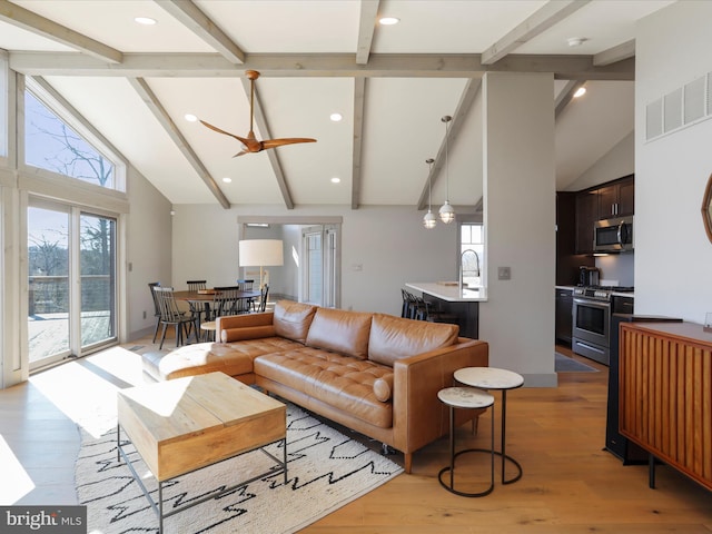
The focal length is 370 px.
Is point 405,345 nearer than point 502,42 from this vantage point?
Yes

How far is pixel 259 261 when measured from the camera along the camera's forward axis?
4.49 meters

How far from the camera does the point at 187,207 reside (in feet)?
24.3

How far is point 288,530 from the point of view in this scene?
1.75 metres

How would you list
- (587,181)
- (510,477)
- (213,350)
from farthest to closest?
(587,181) > (213,350) > (510,477)

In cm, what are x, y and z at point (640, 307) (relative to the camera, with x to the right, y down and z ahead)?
(217, 31, 282)

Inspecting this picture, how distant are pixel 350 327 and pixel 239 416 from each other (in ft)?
4.74

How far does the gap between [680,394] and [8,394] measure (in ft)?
17.3

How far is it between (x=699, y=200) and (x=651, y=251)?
19.1 inches

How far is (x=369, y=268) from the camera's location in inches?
293

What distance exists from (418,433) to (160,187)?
6.55 meters

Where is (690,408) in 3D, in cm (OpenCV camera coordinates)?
(169, 72, 187)

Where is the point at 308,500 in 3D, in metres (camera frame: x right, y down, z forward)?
(-0.25, 1.24, 1.98)

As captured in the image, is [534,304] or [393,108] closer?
[534,304]

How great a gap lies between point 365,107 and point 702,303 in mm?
3968

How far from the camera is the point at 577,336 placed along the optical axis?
5129mm

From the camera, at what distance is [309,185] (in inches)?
265

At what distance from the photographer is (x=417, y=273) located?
7457 millimetres

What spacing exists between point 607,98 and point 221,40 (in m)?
4.45

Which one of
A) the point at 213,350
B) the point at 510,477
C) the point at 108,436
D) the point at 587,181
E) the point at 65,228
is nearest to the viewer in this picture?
the point at 510,477

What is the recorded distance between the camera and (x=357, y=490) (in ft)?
6.74

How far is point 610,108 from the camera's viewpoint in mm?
4664
